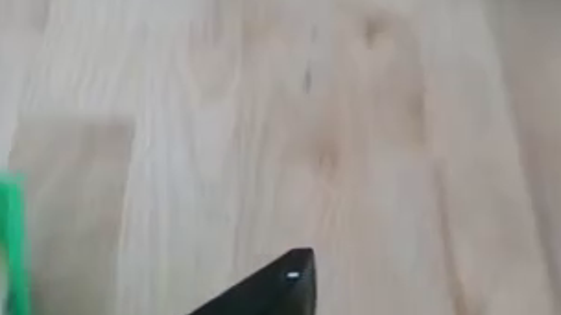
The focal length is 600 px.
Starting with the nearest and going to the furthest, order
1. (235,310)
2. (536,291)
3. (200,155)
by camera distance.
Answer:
(235,310), (536,291), (200,155)

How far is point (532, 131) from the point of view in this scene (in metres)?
0.297

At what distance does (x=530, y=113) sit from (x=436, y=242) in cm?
9.6

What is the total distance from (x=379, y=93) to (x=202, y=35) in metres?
0.094

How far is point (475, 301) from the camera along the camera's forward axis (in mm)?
251

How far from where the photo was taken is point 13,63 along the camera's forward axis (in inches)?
11.97

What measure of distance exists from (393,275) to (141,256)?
0.105 meters

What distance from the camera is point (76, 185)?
0.274 m

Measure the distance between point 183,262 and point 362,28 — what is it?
157 millimetres

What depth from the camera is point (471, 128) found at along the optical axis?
29.6cm

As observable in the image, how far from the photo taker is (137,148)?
284mm

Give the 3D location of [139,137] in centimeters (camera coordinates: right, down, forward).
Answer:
(-6.1, -0.9, 28.7)

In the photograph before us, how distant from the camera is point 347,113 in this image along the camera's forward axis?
297 millimetres

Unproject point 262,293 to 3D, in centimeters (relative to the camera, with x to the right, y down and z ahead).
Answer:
(-0.2, 1.9, 8.7)

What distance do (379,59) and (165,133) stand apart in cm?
11.4

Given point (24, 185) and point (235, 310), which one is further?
point (24, 185)

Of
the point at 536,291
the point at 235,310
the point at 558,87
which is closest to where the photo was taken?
the point at 235,310

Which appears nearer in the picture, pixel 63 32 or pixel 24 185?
pixel 24 185

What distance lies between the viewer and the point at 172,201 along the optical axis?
27.1cm

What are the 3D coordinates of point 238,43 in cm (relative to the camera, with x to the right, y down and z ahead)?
(-2.0, -5.8, 31.6)

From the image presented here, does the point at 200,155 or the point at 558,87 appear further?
the point at 558,87

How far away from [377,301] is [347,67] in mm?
125

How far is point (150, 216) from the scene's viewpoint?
0.878ft
